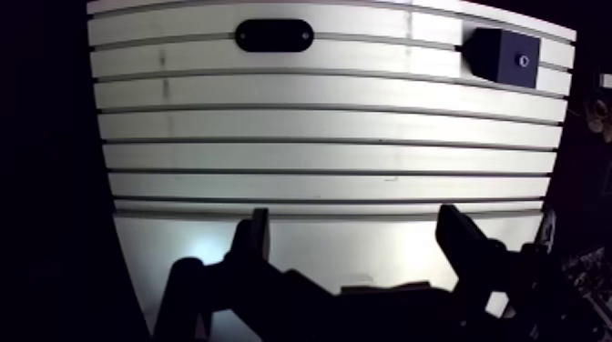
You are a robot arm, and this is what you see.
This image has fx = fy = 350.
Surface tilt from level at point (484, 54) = 85°
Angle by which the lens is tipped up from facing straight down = 22°
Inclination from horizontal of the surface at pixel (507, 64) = 2°
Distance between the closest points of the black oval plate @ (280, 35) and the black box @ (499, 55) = 8.7 inches
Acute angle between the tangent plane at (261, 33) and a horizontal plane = 2°
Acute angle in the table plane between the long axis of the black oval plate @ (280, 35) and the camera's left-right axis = 2°
